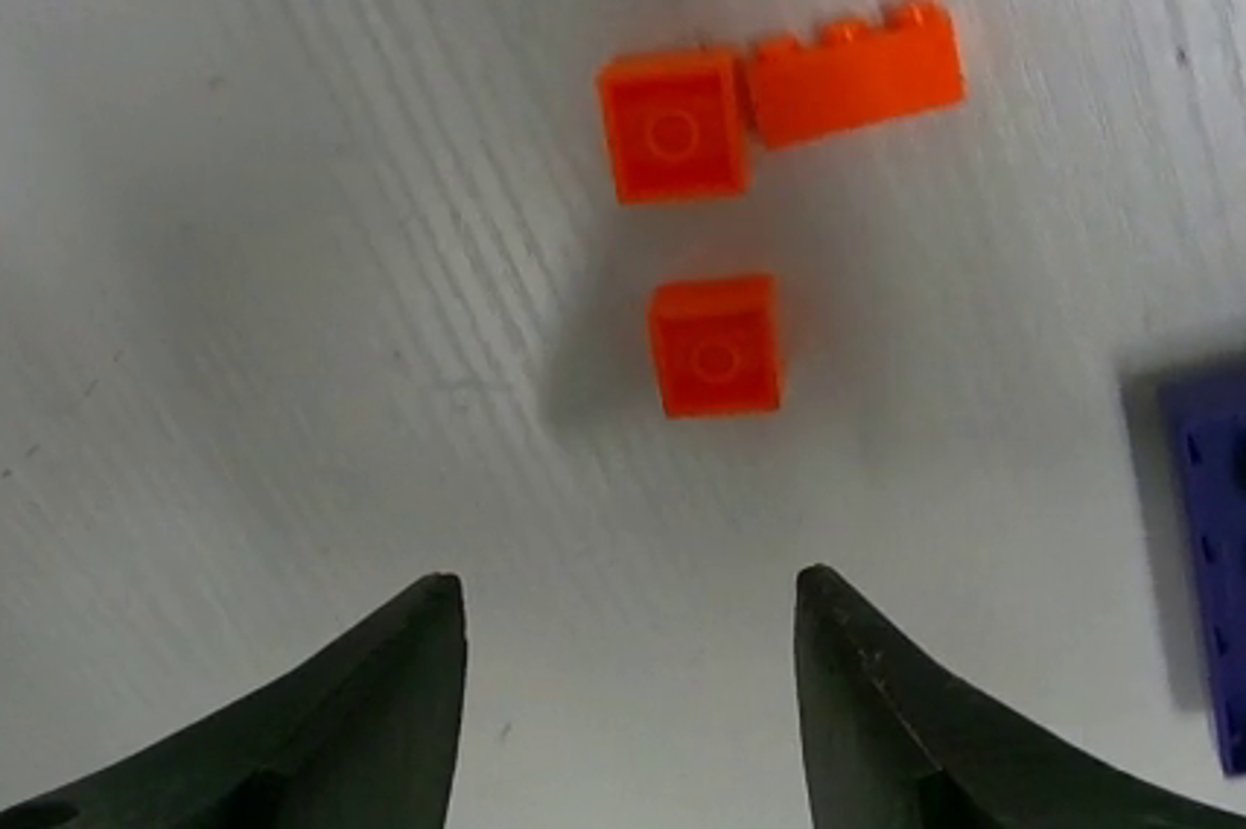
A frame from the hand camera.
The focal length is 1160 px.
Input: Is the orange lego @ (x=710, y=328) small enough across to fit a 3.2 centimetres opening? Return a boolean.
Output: True
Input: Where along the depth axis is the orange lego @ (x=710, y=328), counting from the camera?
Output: Around 5.8 inches
